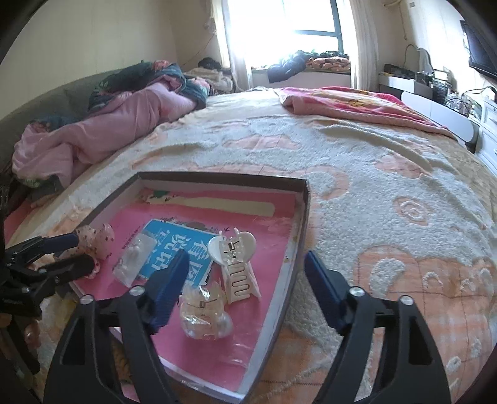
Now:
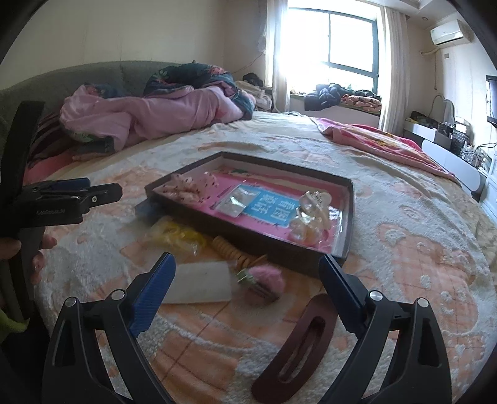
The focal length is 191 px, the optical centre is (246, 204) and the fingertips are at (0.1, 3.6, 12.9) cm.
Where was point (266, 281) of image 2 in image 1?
out of view
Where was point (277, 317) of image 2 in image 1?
out of view
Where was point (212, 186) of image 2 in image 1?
[107, 242]
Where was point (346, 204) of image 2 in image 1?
[300, 225]
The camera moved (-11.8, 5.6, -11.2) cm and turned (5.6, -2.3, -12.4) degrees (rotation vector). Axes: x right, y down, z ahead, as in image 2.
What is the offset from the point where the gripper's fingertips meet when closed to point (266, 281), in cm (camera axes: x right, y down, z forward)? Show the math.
Same point in image 1: out of view, so can't triangulate
Estimated depth: about 14.8 cm
Right of the camera: about 1.7 cm
Down from the camera: about 6.4 cm
Offset = (right, down, depth) - fingertips = (1.7, 6.4, 14.8) - (0.1, 3.6, 12.9) = (1.6, 2.8, 1.9) cm
Would closing now pinch that exact spot? no
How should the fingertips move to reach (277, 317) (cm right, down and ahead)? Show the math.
Same point in image 1: out of view, so can't triangulate
Estimated depth: about 14.4 cm
Right of the camera: about 2.7 cm
Down from the camera: about 9.9 cm
Offset = (right, down, depth) - fingertips = (2.7, 9.9, 14.4) - (0.1, 3.6, 12.9) = (2.6, 6.3, 1.5) cm
Would closing now pinch that exact spot? no
